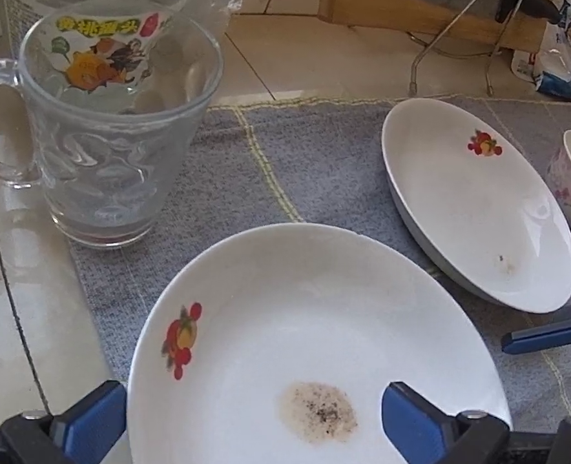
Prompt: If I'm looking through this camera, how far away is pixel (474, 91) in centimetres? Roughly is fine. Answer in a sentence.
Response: The range from the camera to pixel (474, 91) is 48 centimeters.

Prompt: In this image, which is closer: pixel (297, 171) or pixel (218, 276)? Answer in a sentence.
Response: Looking at pixel (297, 171) and pixel (218, 276), the camera sits closer to pixel (218, 276).

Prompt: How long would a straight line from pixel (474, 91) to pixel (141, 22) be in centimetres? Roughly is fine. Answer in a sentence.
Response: The estimated distance from pixel (141, 22) to pixel (474, 91) is 38 centimeters.

